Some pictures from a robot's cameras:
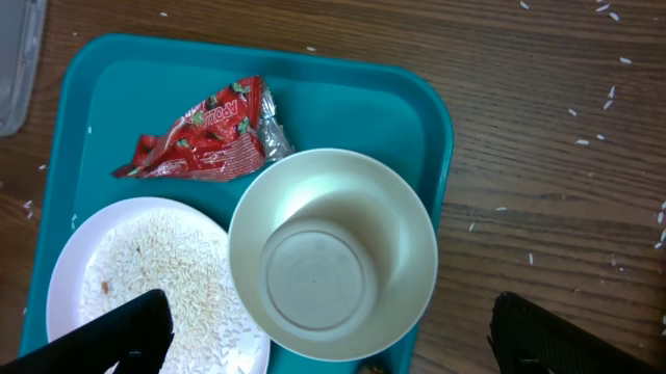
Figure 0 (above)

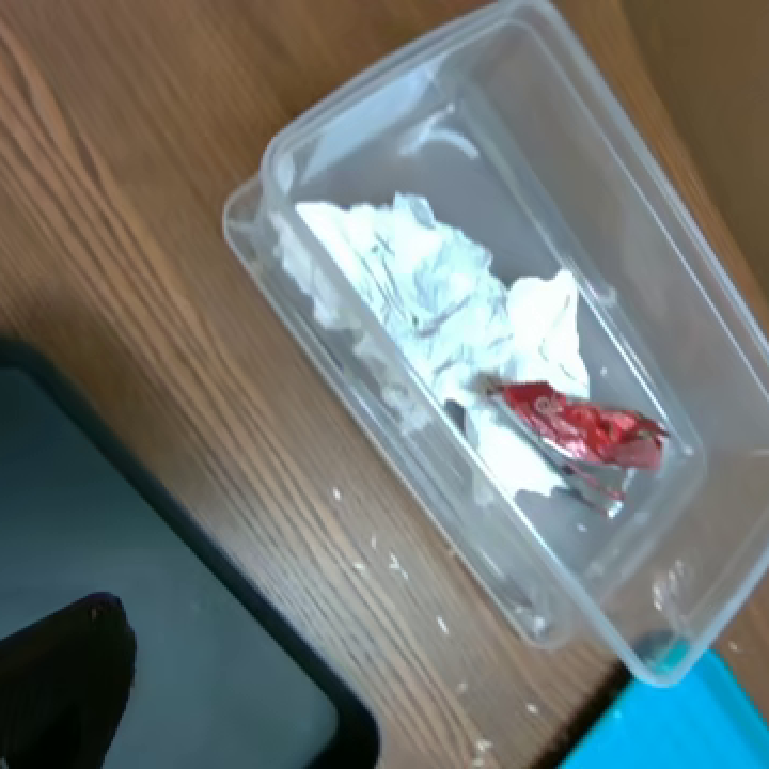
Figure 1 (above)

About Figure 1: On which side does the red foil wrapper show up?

Right

